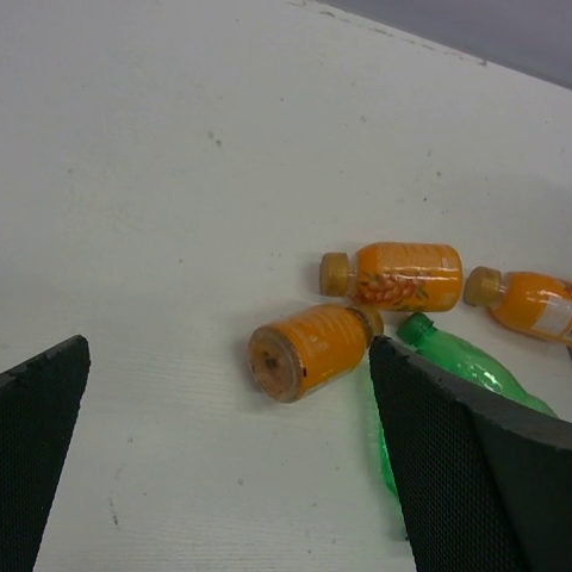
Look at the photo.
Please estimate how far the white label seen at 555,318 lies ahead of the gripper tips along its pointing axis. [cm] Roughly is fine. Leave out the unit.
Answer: 19
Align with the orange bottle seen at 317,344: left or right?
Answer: right
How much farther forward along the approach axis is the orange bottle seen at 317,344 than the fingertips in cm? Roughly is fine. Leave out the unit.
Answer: 12
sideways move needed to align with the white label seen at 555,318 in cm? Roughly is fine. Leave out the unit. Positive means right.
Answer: 30
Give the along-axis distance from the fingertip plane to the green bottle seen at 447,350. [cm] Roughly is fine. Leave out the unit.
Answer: 16
